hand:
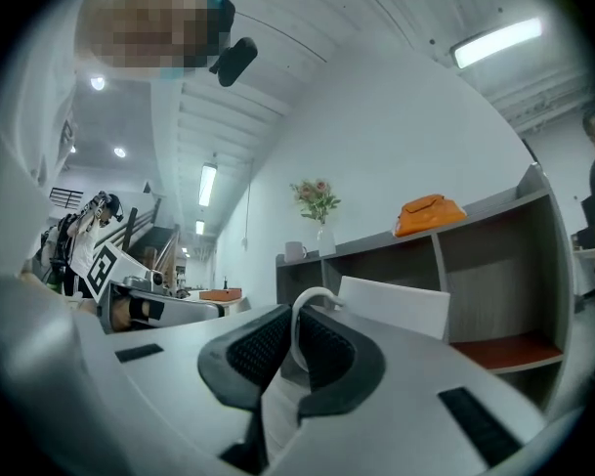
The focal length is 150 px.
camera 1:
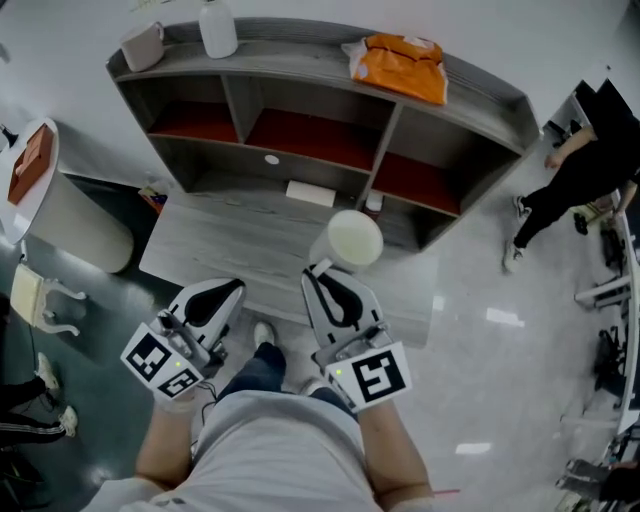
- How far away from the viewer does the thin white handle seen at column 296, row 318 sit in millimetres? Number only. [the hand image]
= 100
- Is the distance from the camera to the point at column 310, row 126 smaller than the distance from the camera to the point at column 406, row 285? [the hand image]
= No
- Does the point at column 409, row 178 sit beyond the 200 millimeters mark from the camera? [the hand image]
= Yes
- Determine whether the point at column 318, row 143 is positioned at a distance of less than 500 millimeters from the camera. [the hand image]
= No
